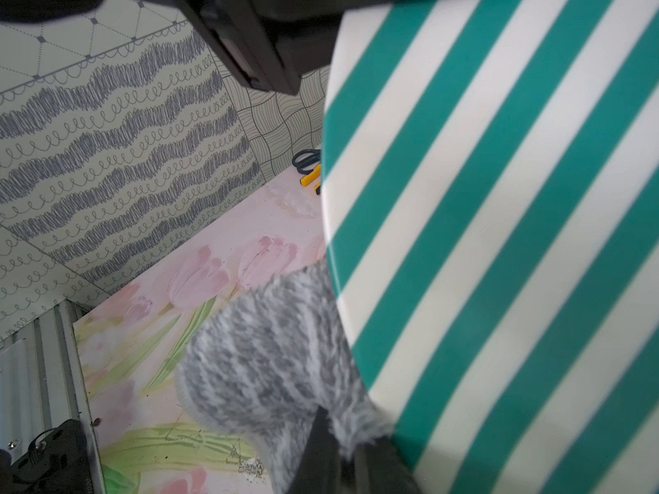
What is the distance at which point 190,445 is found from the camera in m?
0.31

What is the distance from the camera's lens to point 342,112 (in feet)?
0.25

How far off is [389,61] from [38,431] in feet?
1.74

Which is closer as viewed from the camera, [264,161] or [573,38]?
[573,38]

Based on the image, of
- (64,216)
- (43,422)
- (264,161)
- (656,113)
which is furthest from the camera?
(264,161)

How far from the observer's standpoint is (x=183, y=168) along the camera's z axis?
1.639 feet

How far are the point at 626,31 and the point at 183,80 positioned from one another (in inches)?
20.43

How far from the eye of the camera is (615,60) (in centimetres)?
5.7

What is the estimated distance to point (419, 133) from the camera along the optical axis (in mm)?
70

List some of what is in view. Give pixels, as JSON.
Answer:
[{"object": "fuzzy grey cloth", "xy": [268, 355]}]

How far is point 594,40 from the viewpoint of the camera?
58mm

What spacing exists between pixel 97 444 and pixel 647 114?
0.49 m

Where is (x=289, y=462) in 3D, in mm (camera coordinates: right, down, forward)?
(-12, 62, 87)

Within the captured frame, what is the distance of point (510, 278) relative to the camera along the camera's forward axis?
0.06m

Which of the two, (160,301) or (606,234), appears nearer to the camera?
(606,234)

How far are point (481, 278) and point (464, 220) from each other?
14mm

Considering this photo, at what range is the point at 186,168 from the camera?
50.2 cm

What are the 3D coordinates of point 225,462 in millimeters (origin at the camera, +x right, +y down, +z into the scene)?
(-105, 207, 294)
